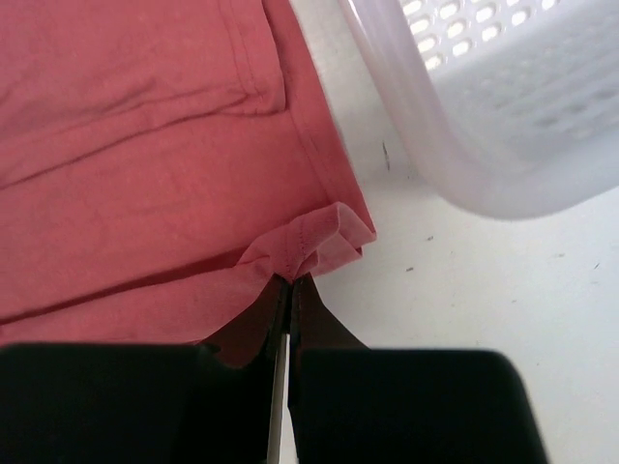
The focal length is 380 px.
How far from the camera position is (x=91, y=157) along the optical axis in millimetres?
199

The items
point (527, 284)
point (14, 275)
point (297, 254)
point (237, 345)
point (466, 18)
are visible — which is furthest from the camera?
point (527, 284)

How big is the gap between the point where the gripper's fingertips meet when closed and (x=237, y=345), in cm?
7.3

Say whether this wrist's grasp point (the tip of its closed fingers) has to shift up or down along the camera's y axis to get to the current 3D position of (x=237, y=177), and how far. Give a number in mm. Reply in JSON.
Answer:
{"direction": "up", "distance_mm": 49}

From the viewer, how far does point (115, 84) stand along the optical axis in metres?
0.186

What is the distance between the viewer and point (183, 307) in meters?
0.211

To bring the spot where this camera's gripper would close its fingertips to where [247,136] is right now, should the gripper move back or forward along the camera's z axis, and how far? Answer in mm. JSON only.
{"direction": "forward", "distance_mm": 49}

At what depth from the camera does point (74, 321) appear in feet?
0.711

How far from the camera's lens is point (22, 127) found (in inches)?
7.43

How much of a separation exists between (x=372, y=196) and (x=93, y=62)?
0.157 m

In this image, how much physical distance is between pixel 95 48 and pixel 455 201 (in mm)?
181

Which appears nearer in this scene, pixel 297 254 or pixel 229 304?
pixel 297 254

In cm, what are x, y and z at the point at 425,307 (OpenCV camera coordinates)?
(7.2, 4.4, 23.7)

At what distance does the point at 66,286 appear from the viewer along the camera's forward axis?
0.216 meters

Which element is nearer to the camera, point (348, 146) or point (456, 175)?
point (456, 175)

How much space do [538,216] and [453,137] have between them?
3.5 cm

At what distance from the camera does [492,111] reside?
0.150 metres

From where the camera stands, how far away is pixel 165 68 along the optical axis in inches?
7.30

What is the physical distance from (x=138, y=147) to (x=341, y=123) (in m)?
0.108

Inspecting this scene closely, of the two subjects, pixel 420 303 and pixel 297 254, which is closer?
pixel 297 254

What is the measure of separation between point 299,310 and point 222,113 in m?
0.134

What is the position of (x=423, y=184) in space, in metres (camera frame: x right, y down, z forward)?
(0.064, -0.030, 0.213)

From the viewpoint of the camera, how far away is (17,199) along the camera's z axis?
200mm

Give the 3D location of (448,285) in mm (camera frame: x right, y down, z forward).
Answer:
(86, 30, 233)

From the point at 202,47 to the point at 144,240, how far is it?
106 mm

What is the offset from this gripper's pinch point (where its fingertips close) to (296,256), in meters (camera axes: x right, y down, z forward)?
(0.001, -0.009, 0.004)

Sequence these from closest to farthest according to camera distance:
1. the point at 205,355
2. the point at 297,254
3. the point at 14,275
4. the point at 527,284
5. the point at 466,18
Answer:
the point at 205,355 → the point at 297,254 → the point at 466,18 → the point at 14,275 → the point at 527,284
